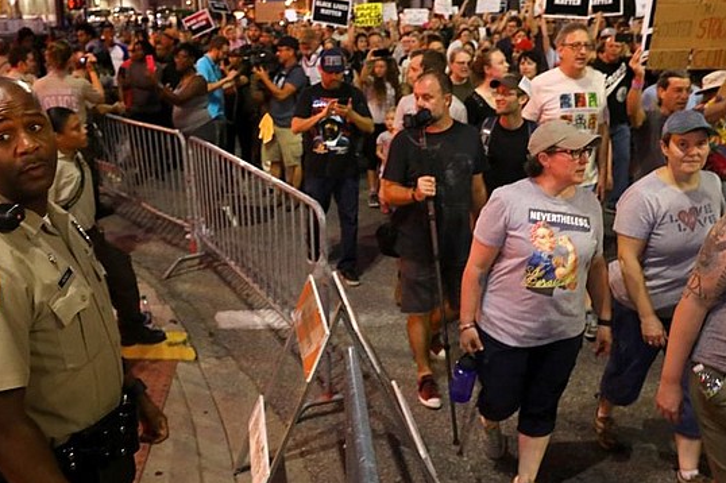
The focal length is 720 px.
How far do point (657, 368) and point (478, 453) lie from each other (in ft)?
5.82

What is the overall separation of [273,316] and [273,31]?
19601 mm

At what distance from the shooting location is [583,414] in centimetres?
475

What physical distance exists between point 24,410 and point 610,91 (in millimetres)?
7200

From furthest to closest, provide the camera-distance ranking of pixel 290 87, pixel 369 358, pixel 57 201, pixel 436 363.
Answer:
pixel 290 87, pixel 436 363, pixel 57 201, pixel 369 358

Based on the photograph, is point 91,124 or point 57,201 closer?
point 57,201

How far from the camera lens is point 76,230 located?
2326 mm

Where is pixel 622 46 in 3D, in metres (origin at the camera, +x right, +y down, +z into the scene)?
(3.01, -2.28, 8.73)

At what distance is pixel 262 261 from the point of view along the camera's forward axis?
19.0ft

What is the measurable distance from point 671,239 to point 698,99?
11.8 feet

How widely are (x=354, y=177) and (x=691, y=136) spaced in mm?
3550

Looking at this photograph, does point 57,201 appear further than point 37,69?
No

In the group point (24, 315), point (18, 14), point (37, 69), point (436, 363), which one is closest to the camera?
point (24, 315)

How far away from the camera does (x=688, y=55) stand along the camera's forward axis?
5523 millimetres

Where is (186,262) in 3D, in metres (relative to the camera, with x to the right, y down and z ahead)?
(-1.76, 0.21, 7.10)

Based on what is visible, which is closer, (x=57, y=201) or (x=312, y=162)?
(x=57, y=201)

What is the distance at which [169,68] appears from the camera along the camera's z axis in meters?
9.66

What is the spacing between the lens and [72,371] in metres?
1.96

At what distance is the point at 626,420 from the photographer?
15.4 ft

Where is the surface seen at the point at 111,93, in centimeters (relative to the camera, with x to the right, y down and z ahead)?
(-403, -237, 1126)

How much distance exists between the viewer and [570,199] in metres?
3.60

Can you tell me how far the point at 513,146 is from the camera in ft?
18.0

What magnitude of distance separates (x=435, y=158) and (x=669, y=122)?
4.70ft
